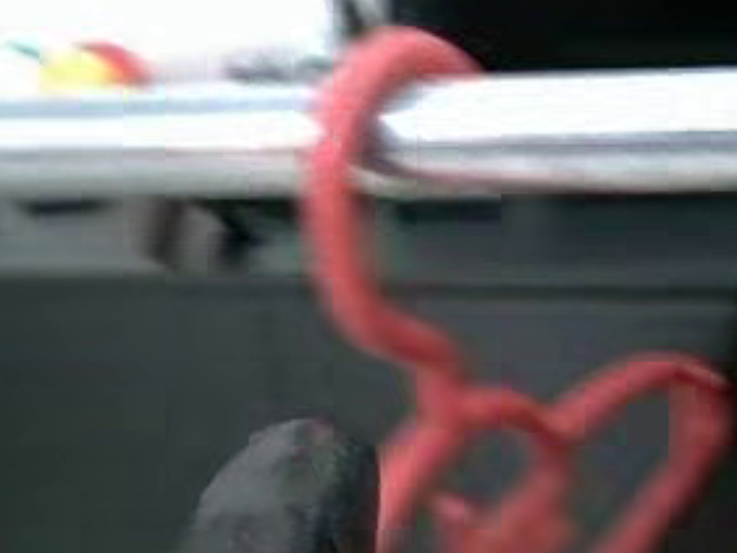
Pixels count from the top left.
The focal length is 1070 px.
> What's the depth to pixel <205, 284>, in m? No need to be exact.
Around 0.84 m.
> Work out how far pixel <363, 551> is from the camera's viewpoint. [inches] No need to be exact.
Close to 3 in.
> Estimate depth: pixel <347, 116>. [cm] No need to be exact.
Roughly 20 cm.
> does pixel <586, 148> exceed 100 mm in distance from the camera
yes
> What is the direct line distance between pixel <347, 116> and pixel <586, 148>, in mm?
Somewhere around 44 mm.
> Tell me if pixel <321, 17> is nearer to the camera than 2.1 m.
yes
